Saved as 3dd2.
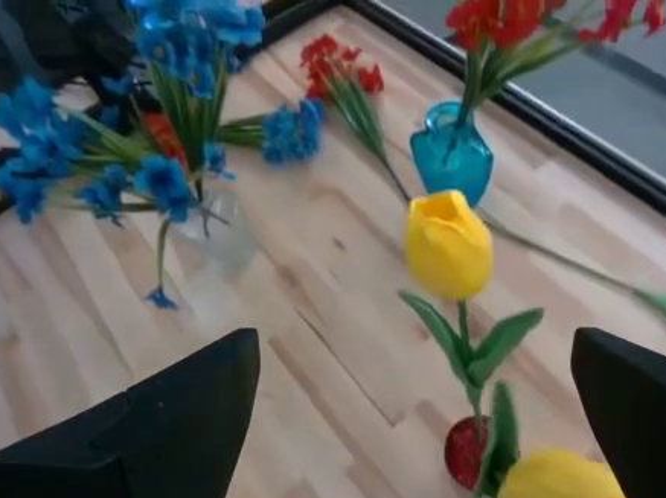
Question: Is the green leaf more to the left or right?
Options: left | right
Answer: right

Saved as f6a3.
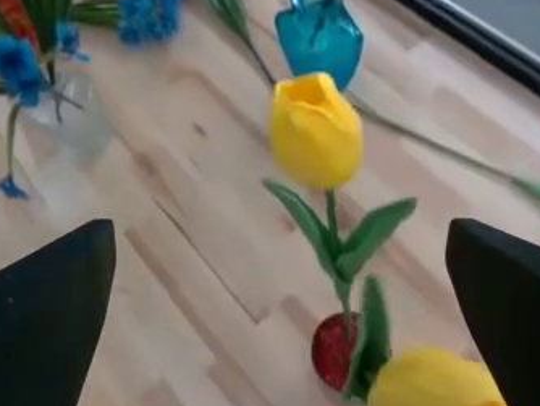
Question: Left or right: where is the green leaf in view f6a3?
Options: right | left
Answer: right

